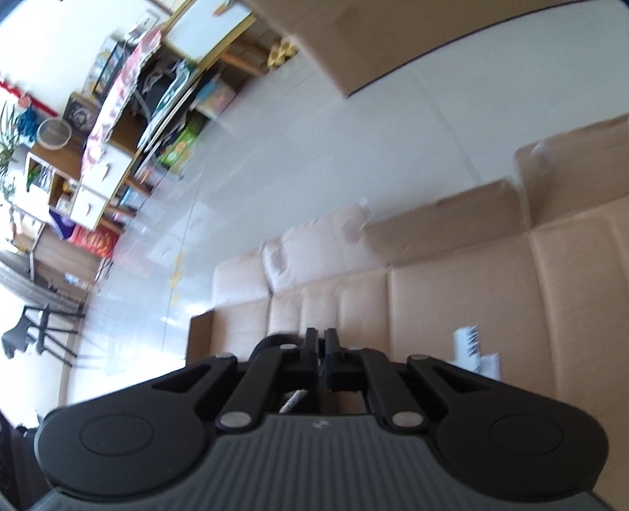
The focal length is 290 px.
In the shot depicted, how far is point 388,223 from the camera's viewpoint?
203 millimetres

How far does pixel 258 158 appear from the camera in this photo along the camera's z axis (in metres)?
0.549

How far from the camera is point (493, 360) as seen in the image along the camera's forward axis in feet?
0.563

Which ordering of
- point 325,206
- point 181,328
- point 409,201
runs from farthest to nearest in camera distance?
point 181,328
point 325,206
point 409,201

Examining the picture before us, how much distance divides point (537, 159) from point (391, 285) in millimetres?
160

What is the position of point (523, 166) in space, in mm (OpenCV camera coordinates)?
(140, -67, 162)

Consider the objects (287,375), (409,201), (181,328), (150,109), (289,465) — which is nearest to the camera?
(289,465)

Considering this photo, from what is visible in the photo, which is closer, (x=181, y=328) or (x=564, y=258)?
(x=564, y=258)

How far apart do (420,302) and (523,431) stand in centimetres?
18.7

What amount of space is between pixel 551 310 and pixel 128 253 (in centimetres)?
144.6

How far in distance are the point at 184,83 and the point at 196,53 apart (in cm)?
11.4

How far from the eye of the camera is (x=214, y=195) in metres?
0.623

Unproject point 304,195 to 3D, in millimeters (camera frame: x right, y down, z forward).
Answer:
(-27, -93, 395)

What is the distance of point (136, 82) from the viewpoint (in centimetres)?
74.2

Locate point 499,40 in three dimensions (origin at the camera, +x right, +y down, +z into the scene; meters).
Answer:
(0.256, -0.324, 0.273)

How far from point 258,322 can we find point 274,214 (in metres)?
0.166

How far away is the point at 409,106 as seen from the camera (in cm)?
33.4

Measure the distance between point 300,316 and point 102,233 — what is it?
1.998m

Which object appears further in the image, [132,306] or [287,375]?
[132,306]

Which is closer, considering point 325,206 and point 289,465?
point 289,465

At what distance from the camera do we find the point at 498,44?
0.892 feet

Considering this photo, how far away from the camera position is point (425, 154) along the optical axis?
11.39 inches

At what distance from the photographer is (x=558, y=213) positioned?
0.548 feet
